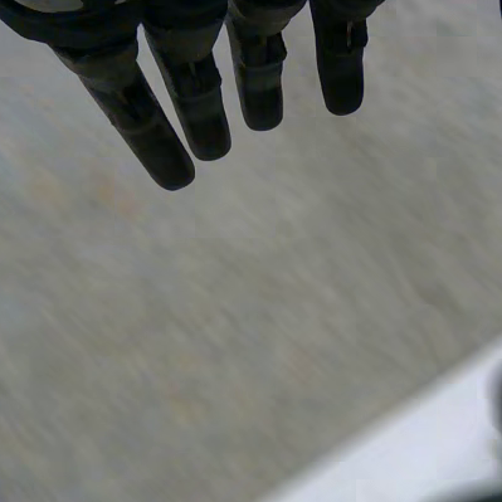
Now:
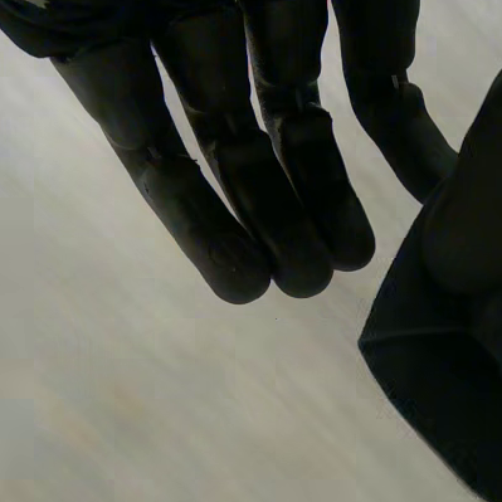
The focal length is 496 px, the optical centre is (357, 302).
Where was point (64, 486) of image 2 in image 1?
[29, 245]
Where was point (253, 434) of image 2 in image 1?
[222, 239]
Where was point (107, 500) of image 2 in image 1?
[71, 268]
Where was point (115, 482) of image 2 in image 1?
[80, 253]
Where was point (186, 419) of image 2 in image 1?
[159, 210]
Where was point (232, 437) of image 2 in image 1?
[201, 237]
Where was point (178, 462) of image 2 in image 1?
[144, 248]
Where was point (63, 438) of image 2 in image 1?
[32, 199]
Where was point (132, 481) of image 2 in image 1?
[97, 256]
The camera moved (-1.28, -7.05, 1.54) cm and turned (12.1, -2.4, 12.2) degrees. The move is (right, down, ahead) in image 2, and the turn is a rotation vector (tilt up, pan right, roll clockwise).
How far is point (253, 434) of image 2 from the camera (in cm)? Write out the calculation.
Match in image 1: (222, 239)
Lens distortion: small
With the camera's turn undone = (222, 239) rotated by (-12.1, 2.4, -12.2) degrees = (245, 371)
Disparity in y = 371 - 434 = -63 px
Pixels from centre = 371 - 302 = 69 px
Depth = (focal length * move down - pixels from centre * move ahead) / disparity = (496 * (-7.05) - 69 * 1.54) / (-63) = (-3496.8 - 106.26) / (-63) = -3603.06 / (-63) = 57.2 cm
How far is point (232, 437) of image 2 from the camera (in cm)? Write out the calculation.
Match in image 1: (201, 237)
Lens distortion: small
With the camera's turn undone = (201, 237) rotated by (-12.1, 2.4, -12.2) degrees = (224, 373)
Disparity in y = 373 - 437 = -64 px
Pixels from centre = 373 - 302 = 71 px
Depth = (focal length * move down - pixels from centre * move ahead) / disparity = (496 * (-7.05) - 71 * 1.54) / (-64) = (-3496.8 - 109.34) / (-64) = -3606.14 / (-64) = 56.3 cm
